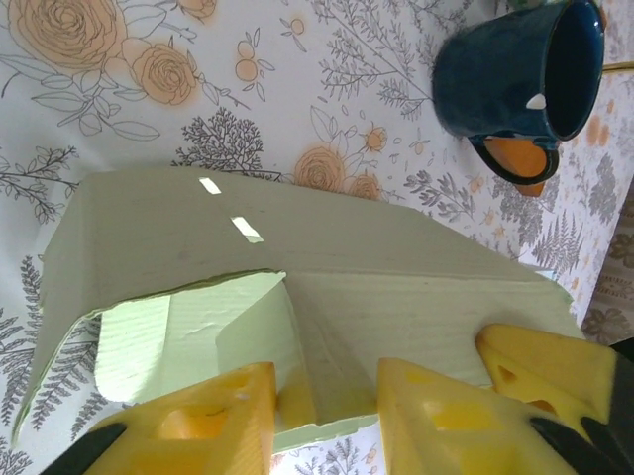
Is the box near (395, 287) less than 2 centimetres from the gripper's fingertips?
No.
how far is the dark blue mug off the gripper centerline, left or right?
12.2 centimetres to the right.
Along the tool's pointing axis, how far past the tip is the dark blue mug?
19.1 centimetres.
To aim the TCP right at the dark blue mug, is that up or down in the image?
Up.
